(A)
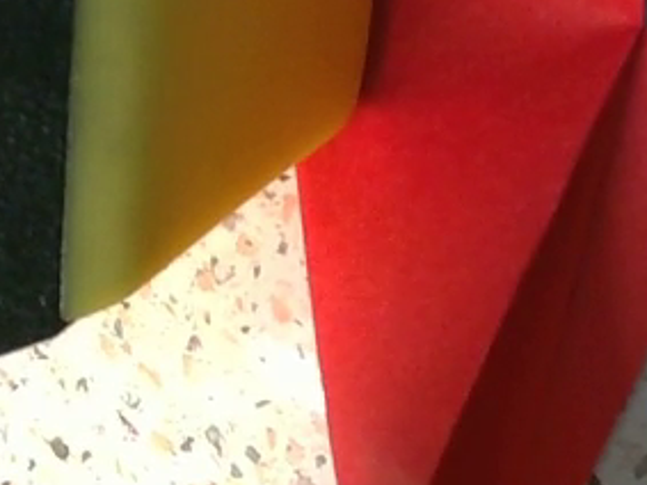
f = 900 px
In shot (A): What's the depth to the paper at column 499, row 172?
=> approximately 8.3 cm
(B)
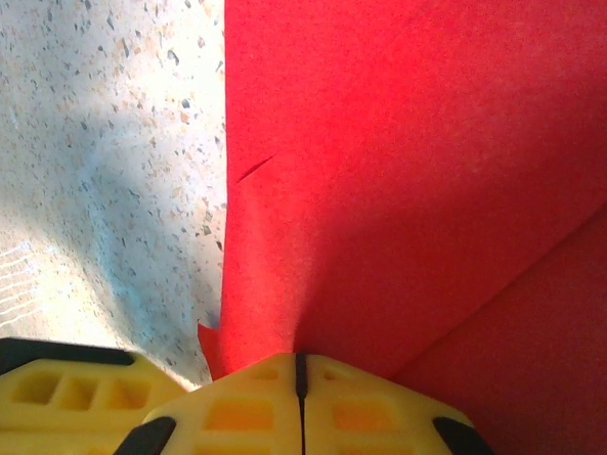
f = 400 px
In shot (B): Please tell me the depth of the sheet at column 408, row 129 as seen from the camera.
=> approximately 5.8 cm
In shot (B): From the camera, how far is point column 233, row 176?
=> approximately 8.8 cm
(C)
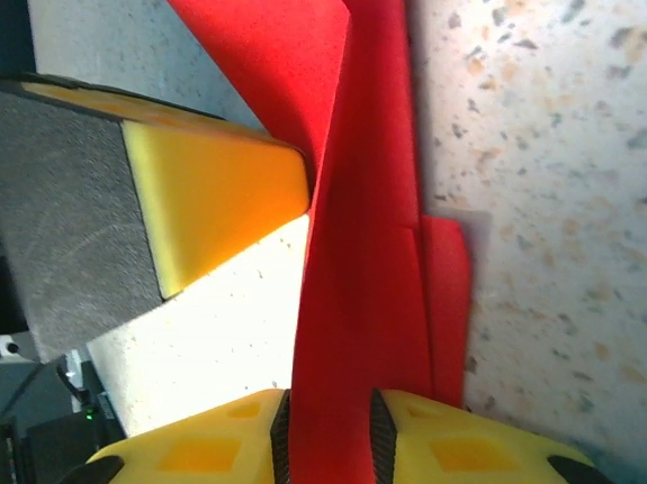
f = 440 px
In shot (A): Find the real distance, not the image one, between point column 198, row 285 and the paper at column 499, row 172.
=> approximately 4.2 cm
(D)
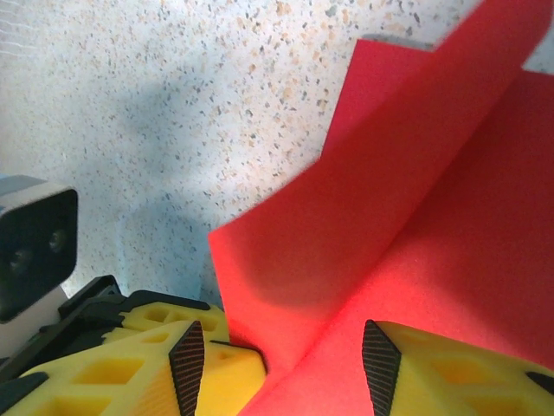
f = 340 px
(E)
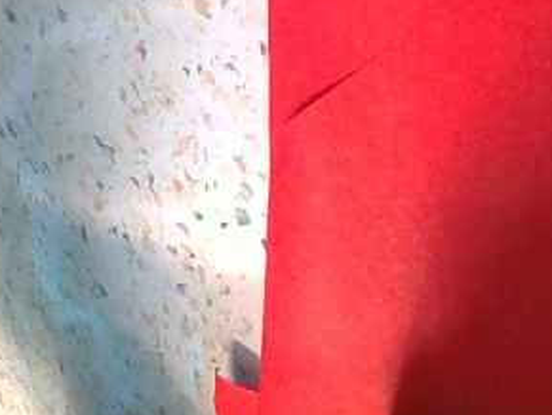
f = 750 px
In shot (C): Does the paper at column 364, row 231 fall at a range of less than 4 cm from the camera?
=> no
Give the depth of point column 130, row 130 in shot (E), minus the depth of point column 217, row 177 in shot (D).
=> -5.1 cm
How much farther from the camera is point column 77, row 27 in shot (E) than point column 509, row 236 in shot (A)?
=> 4.2 cm
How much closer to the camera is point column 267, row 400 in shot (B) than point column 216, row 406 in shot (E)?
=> 5.9 cm
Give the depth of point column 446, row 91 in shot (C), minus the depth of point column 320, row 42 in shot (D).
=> -4.7 cm
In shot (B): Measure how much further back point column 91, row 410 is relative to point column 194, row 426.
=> approximately 3.8 cm
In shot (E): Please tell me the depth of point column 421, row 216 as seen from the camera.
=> approximately 7.6 cm
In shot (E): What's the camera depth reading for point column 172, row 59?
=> approximately 10.6 cm
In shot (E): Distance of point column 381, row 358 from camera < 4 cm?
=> no
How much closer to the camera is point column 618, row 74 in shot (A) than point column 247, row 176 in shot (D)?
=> 8.2 cm
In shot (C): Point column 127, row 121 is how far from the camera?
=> approximately 7.8 cm
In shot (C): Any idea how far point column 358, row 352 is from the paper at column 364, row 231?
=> approximately 2.6 cm
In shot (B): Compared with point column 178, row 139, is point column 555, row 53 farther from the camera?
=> no
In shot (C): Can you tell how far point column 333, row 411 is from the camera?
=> approximately 10.0 cm
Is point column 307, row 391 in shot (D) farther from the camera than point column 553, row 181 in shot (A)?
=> yes
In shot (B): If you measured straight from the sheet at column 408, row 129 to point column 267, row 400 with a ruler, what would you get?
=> approximately 5.0 cm
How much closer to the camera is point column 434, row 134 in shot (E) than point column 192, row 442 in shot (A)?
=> 4.1 cm
